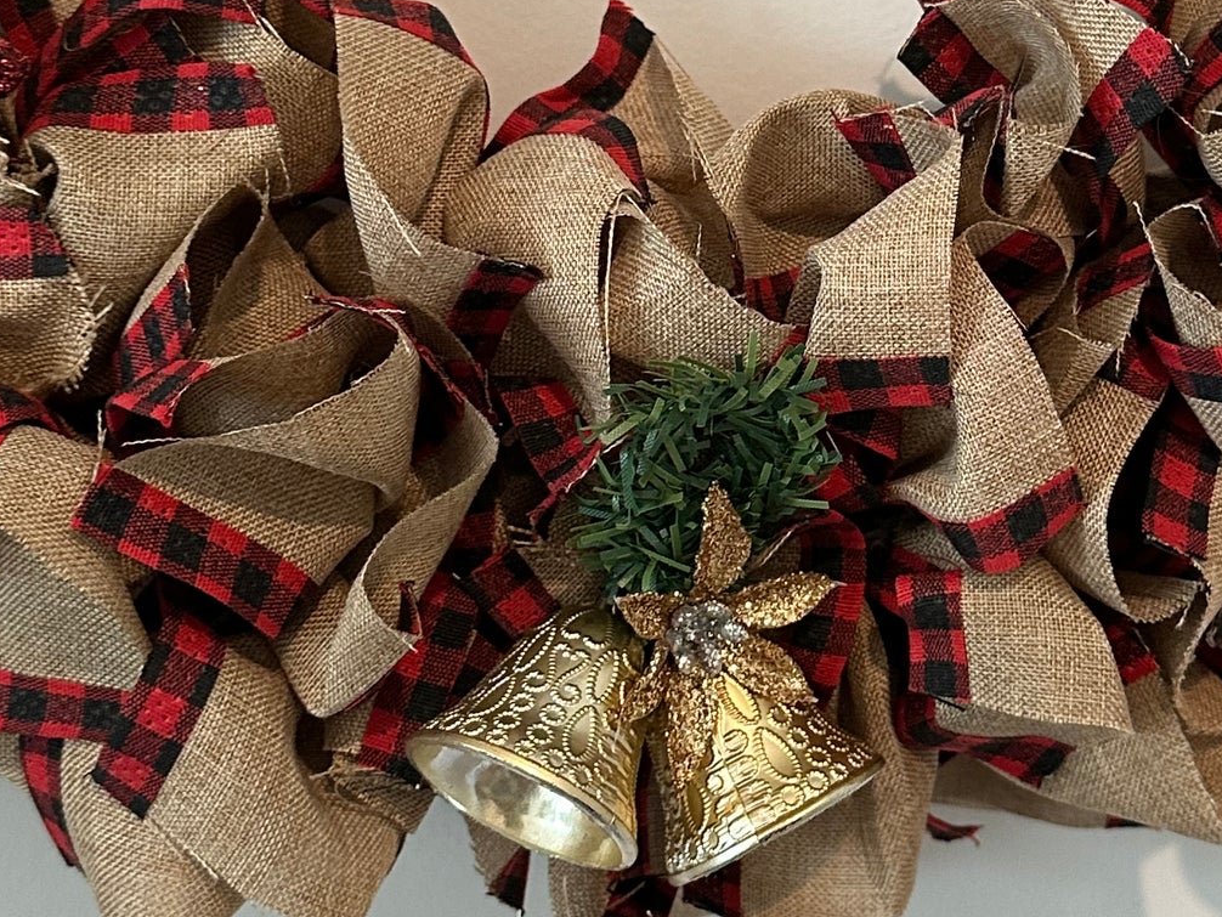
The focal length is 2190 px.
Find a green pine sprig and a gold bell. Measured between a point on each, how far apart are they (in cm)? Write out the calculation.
Green pine sprig: at (697, 454), depth ~ 53.5 cm
Gold bell: at (548, 745), depth ~ 52.0 cm
Offset across the image ~ 7.6 cm
Depth offset = 53.5 - 52.0 = 1.5 cm
Distance = sqrt(offset across the image**2 + depth offset**2) = sqrt(7.6**2 + 1.5**2) = 7.7 cm
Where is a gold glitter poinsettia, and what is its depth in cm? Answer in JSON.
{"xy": [716, 639], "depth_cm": 54.2}
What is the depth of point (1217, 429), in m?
0.571
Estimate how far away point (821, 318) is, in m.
0.539
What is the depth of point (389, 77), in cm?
54.9
